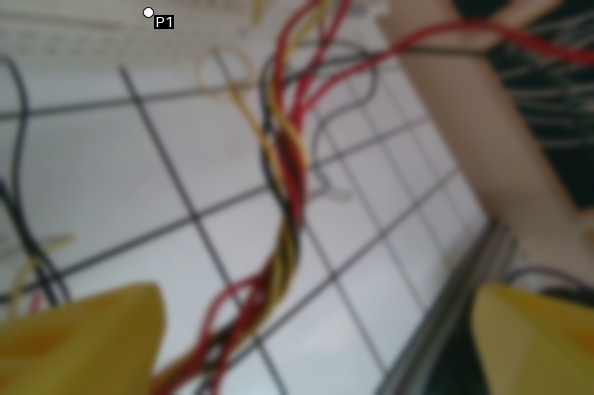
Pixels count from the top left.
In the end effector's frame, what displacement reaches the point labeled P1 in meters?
left by 0.100 m / up by 0.050 m / forward by 0.177 m

